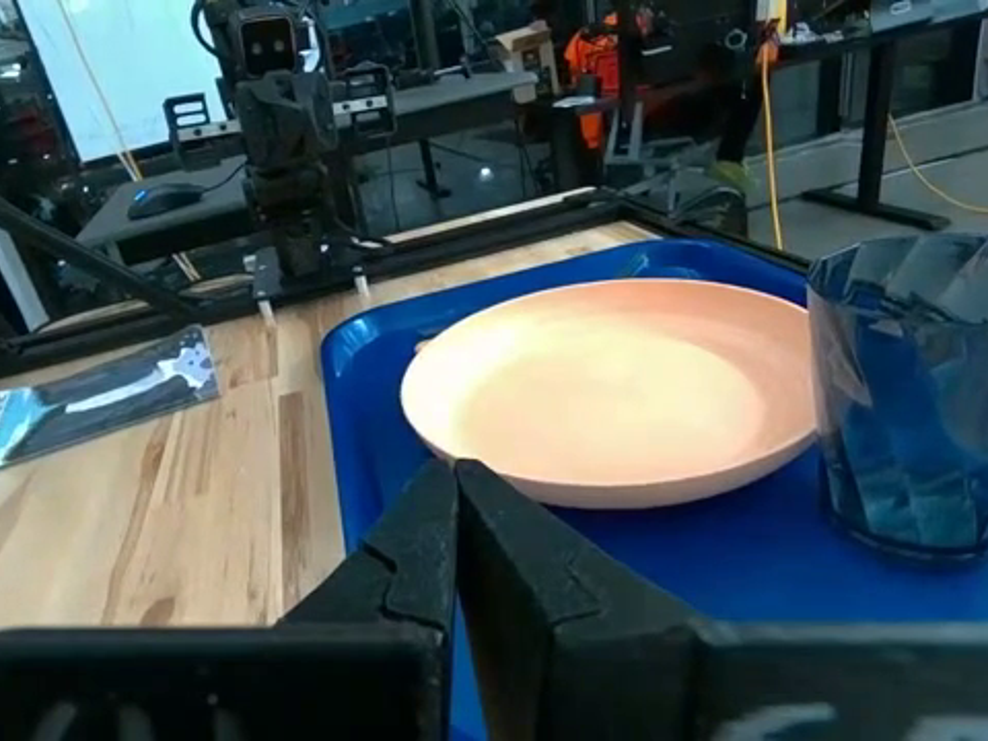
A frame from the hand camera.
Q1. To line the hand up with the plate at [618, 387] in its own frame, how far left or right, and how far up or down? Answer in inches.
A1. It's 5.1 in right and 4.1 in down in the gripper's frame.

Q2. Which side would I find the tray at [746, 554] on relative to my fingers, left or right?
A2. Should be right.

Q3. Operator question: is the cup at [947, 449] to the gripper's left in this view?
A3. No.

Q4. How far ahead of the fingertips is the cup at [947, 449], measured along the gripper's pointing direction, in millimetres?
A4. Around 122 mm forward.

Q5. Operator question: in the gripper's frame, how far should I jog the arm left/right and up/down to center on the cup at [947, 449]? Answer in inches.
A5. The in-plane displacement from the gripper axis to the cup at [947, 449] amounts to 7.5 in right and 2.2 in down.

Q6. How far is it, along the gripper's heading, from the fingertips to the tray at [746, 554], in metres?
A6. 0.150 m ahead.

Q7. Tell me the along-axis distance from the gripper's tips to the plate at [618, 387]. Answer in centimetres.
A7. Estimated 29.9 cm.

